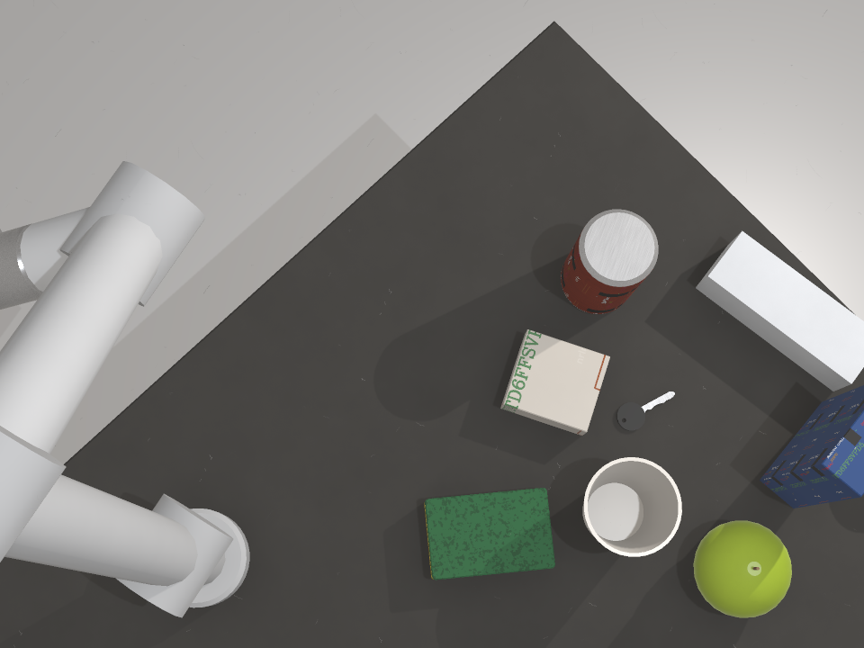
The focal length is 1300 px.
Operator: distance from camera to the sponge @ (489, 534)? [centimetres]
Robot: 111.8
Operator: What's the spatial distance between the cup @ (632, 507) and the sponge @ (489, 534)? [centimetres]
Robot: 13.2
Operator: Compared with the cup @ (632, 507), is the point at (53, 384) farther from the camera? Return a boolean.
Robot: false
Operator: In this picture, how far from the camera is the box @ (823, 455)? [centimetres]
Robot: 100.8
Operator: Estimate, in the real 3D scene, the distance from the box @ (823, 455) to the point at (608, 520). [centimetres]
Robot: 21.4
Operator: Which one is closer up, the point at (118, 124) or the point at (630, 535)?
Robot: point at (630, 535)
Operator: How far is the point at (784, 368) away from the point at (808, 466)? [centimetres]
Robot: 17.2
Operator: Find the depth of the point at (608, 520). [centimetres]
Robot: 114.5
